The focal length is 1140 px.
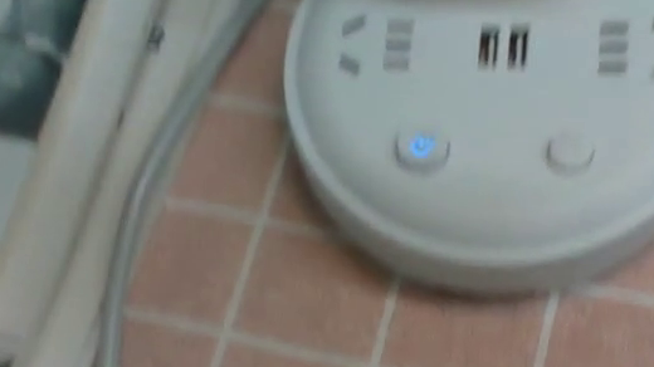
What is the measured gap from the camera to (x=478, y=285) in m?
0.34

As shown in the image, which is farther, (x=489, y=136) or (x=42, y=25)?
(x=42, y=25)

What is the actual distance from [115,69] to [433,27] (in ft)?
0.33

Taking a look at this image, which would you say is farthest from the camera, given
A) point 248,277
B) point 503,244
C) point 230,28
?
point 230,28

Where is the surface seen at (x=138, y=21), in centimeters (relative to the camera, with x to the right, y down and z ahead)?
(-6.1, -5.2, 37.4)

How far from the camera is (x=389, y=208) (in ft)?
1.09

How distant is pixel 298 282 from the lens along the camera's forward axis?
35.4cm

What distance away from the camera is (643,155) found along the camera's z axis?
1.072 ft

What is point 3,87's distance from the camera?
35.5 centimetres

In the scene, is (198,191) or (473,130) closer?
(473,130)

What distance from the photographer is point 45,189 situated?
0.35 m

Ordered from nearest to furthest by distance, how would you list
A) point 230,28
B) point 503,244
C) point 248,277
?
1. point 503,244
2. point 248,277
3. point 230,28

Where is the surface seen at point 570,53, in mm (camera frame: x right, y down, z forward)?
(72, -38, 343)

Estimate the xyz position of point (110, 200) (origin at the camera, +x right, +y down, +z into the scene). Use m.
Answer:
(-0.070, 0.006, 0.369)

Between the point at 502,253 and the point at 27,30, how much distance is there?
0.16 m

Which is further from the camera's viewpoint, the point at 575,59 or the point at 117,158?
the point at 117,158

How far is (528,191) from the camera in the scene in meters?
0.33

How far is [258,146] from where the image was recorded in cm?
37.6

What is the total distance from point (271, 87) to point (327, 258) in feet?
0.21

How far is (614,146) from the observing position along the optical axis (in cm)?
32.8

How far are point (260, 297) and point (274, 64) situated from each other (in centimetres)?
8.3

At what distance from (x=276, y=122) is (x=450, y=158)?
7.1 centimetres

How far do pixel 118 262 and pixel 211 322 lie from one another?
35 mm
